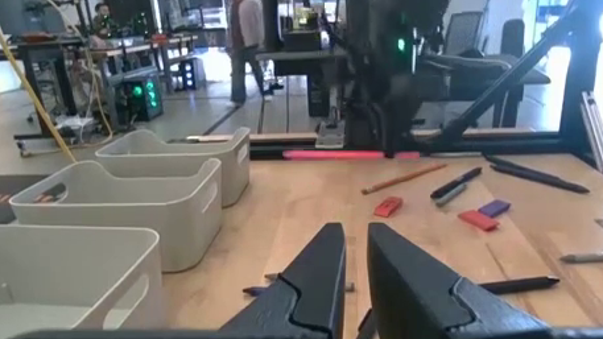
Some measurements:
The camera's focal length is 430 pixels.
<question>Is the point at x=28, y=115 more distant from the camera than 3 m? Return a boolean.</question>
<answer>true</answer>
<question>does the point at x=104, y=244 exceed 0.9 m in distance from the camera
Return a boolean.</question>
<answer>false</answer>
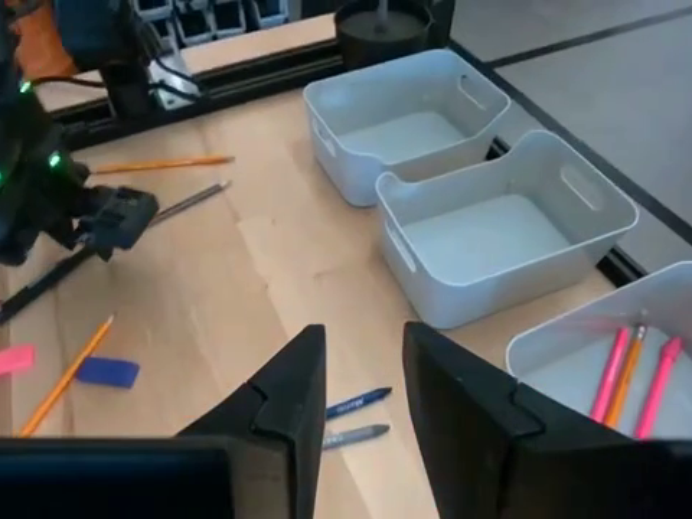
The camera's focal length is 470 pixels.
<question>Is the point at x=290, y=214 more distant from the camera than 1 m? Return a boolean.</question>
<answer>false</answer>
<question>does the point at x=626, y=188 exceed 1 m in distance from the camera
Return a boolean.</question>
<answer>true</answer>
